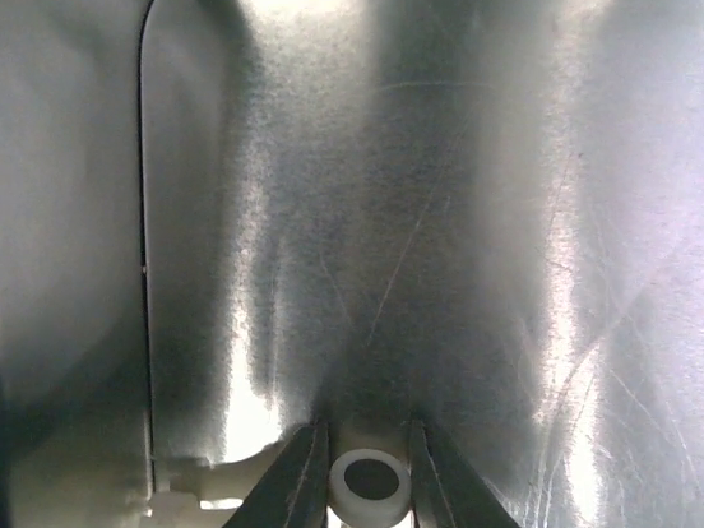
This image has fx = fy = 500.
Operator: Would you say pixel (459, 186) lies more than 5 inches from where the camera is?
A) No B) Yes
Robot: A
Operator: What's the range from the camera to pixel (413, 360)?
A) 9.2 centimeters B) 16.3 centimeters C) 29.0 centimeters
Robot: A
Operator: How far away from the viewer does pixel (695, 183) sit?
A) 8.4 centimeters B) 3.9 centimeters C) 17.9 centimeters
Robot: A
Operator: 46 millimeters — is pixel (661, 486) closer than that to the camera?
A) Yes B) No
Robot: B
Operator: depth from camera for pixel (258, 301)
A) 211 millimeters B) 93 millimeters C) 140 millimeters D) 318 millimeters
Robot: B
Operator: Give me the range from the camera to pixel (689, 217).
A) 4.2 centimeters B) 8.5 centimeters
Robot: B
